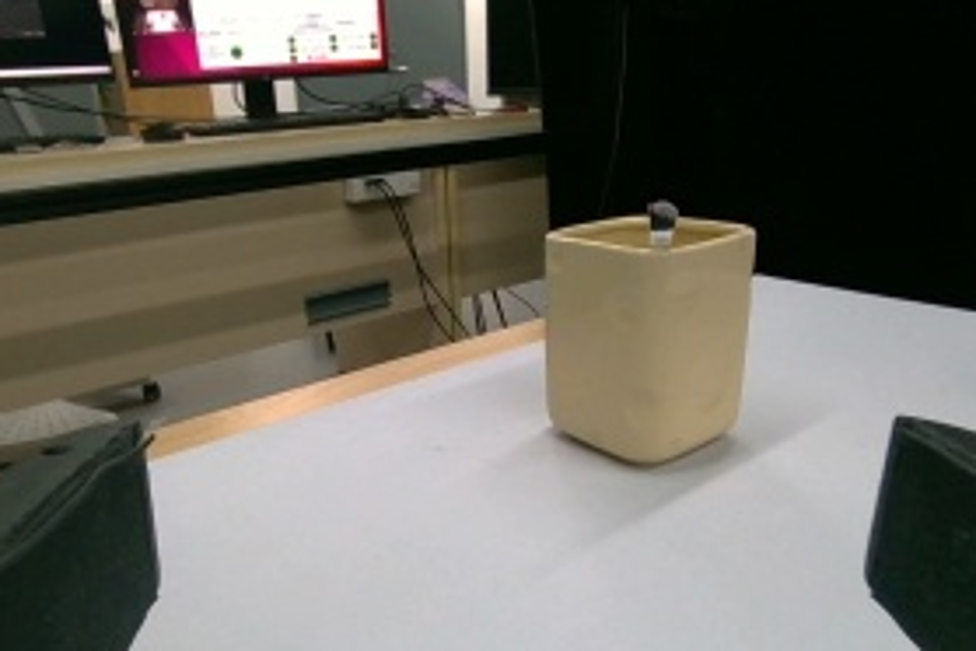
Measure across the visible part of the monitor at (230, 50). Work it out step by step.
Real span ≈ 58.6 cm
Opposite edges: (124, 50), (386, 50)
Span in the image = 386 - 124 = 262 px
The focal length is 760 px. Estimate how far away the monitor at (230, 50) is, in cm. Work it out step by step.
Depth = focal length · real span / span in the image = 760 · 58.6 / 262 = 170.0 cm
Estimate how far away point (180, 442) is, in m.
0.491
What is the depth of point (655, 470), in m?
0.373
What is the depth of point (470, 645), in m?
0.263
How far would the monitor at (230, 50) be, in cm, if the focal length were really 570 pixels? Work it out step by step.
Depth = focal length · real span / span in the image = 570 · 58.6 / 262 = 127.5 cm
